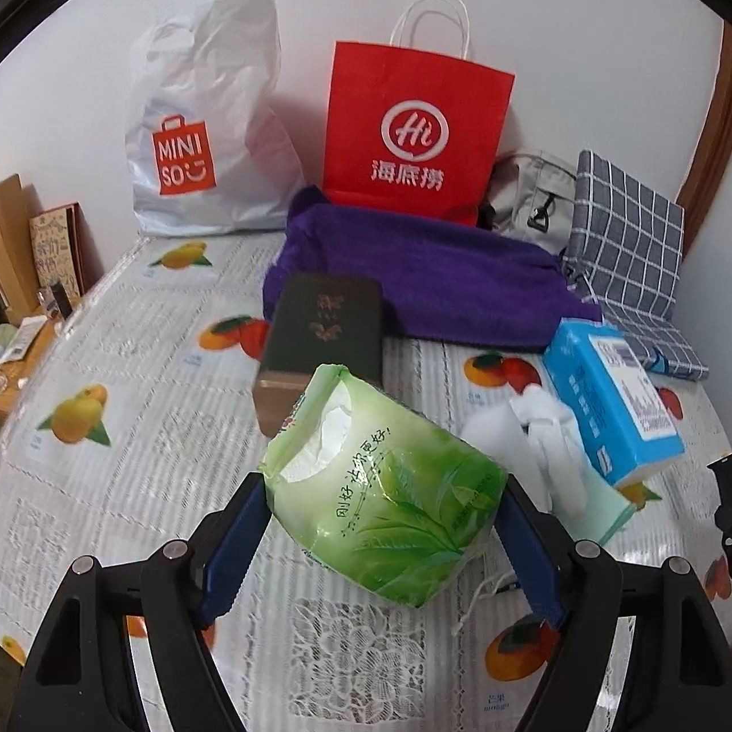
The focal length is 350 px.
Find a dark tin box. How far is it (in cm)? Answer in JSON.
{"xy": [323, 338], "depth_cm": 22.5}
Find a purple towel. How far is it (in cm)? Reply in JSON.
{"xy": [432, 281], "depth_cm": 39.3}
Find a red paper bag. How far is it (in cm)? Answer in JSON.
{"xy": [420, 126], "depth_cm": 35.4}
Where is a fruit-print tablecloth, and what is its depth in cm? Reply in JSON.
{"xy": [118, 400], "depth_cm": 23.5}
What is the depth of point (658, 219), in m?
0.391
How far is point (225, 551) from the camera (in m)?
0.073
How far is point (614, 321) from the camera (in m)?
0.391
